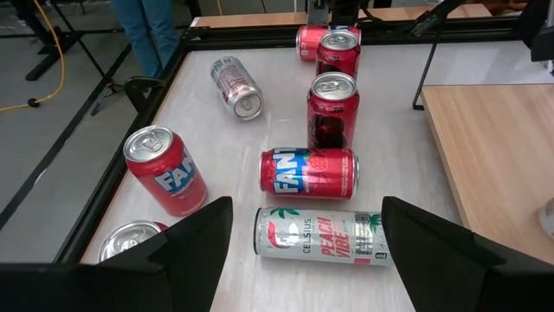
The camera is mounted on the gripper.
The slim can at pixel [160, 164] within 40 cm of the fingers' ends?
Yes

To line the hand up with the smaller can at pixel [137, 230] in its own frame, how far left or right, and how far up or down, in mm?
The alignment correction needed for the smaller can at pixel [137, 230] in the end effector's frame is 133 mm to the left and 85 mm down.

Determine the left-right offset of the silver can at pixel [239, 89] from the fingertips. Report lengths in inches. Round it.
Roughly 3 in to the left for the silver can at pixel [239, 89].

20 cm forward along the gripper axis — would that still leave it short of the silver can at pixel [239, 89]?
Yes

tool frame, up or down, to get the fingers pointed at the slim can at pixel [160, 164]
For pointing at the slim can at pixel [160, 164], the required vertical shift in the end effector's frame is down.

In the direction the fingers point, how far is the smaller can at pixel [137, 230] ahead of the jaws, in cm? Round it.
Something like 11 cm.

